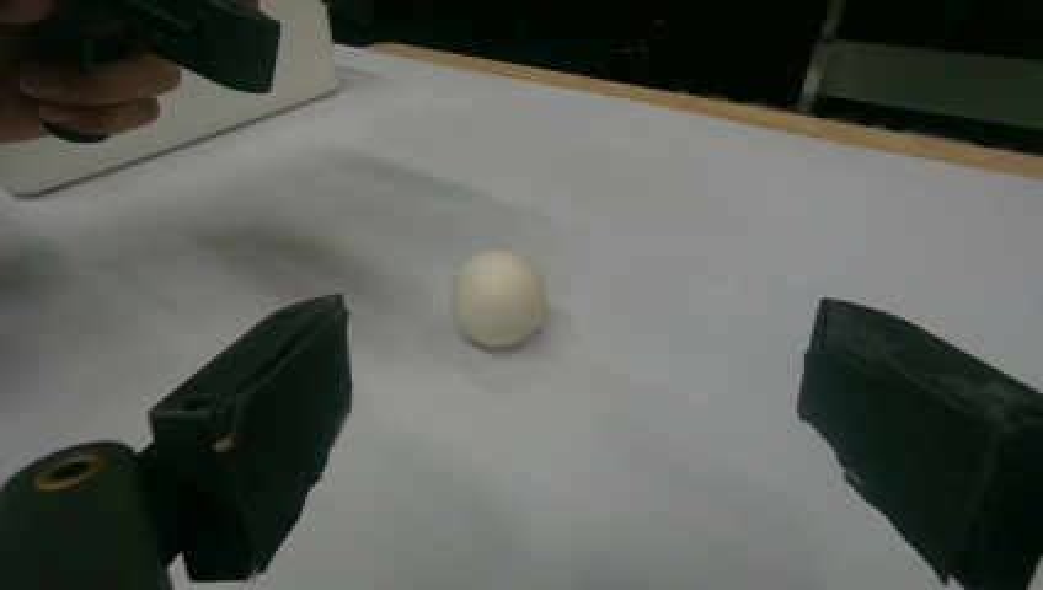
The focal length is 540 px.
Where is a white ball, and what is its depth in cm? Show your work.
Location: (498, 286)
Endpoints: (451, 298), (547, 298)
Apparent size = 547 - 451 = 96 px
Actual size: about 3.8 cm
Distance from the camera = focal length * actual size / apparent size = 540 * 3.8 / 96 = 21.4 cm
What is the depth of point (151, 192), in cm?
35.1
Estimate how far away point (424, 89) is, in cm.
49.2
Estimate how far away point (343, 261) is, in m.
0.282
